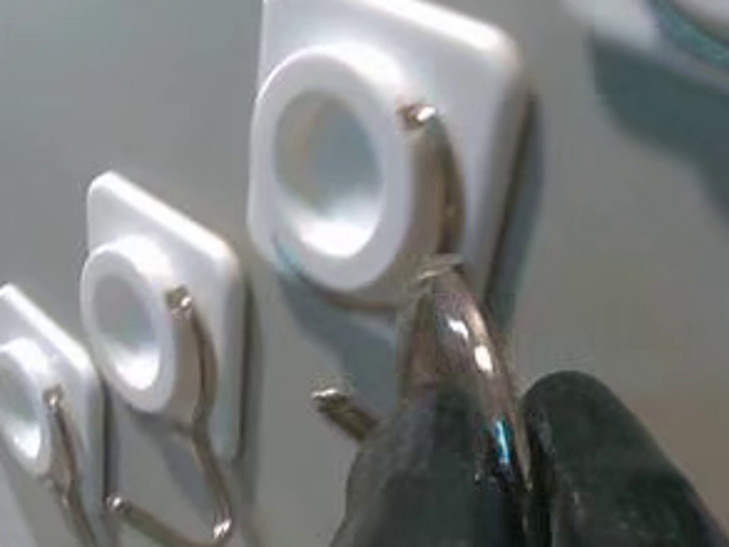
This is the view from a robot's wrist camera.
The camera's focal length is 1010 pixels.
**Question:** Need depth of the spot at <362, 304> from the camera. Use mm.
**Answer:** 135

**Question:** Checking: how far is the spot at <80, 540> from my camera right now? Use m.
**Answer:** 0.230

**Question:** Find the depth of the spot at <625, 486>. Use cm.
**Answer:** 7.4

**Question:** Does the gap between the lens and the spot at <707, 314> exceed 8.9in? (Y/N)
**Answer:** N.

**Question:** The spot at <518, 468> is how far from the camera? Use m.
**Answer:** 0.084

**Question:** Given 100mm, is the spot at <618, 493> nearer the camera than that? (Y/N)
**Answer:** Y.

